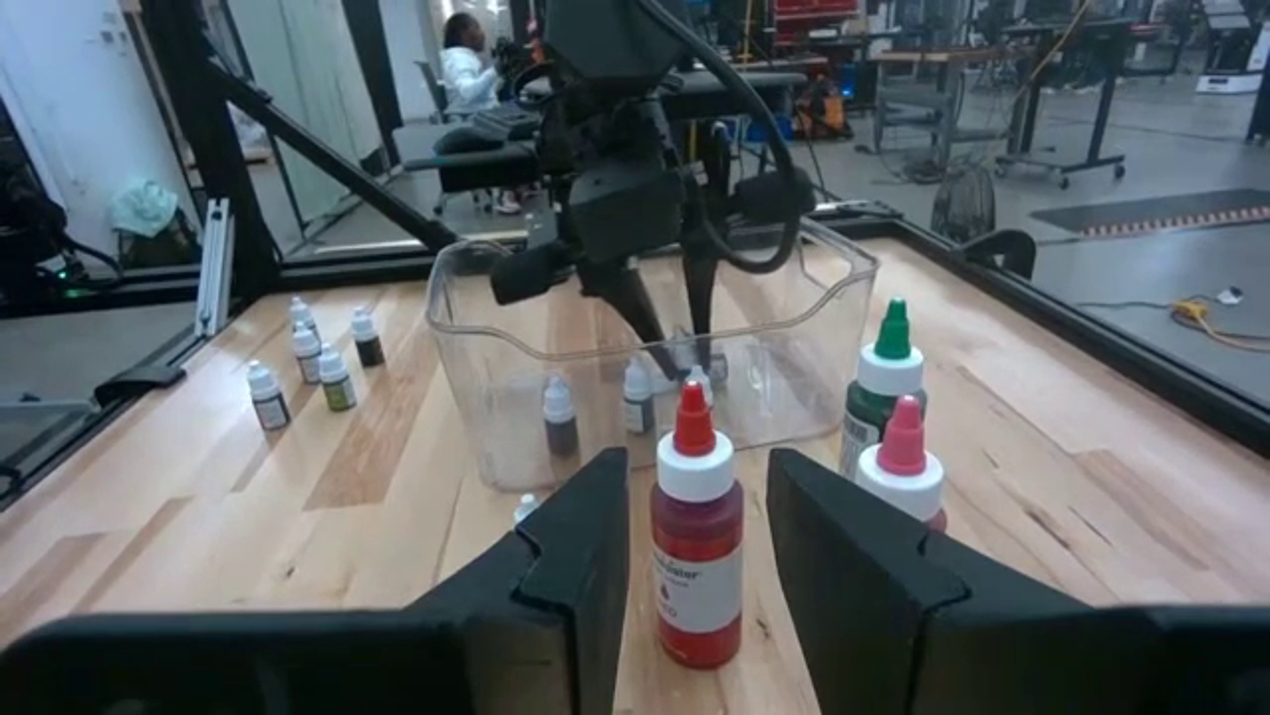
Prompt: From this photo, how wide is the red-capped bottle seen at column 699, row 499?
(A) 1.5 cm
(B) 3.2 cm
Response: B

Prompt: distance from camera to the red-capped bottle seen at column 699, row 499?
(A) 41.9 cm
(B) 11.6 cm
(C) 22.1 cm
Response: C

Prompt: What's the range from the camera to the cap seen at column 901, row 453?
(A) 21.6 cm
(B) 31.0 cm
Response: A

